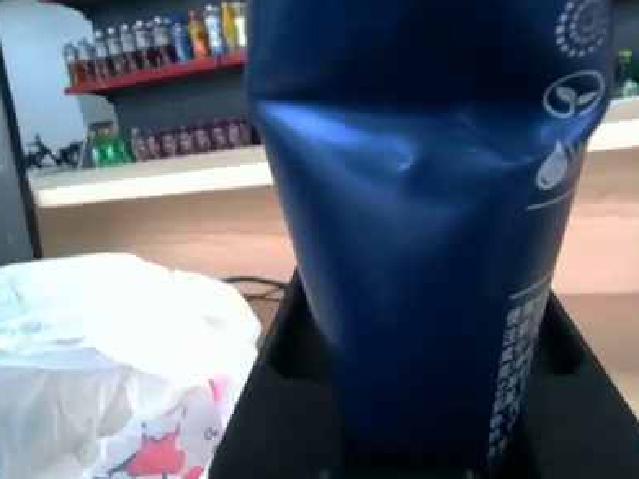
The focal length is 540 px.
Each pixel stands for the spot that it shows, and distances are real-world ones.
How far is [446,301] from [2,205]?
0.592m

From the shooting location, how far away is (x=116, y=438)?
41.0 cm

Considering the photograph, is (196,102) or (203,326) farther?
(196,102)

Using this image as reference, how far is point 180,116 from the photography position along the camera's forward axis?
6.452 feet

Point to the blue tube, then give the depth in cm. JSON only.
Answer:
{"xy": [419, 188], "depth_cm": 4.6}

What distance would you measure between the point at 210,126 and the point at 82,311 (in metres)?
1.505

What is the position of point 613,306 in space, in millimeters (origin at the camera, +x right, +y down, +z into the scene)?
(252, 57, 436)

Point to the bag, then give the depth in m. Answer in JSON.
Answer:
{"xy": [28, 370], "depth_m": 0.409}

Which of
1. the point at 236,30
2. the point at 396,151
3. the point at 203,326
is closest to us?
the point at 396,151

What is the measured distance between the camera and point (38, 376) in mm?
417

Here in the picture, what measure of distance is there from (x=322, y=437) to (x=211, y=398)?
1.086 ft

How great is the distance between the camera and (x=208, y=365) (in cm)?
36.5

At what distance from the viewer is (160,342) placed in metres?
0.379

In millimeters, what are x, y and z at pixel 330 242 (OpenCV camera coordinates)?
(1, 0, 53)

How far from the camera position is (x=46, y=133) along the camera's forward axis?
3381 mm

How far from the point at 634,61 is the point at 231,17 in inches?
49.20

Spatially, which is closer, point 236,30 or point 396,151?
point 396,151

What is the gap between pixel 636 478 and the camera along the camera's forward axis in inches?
2.39

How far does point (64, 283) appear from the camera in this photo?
377 millimetres
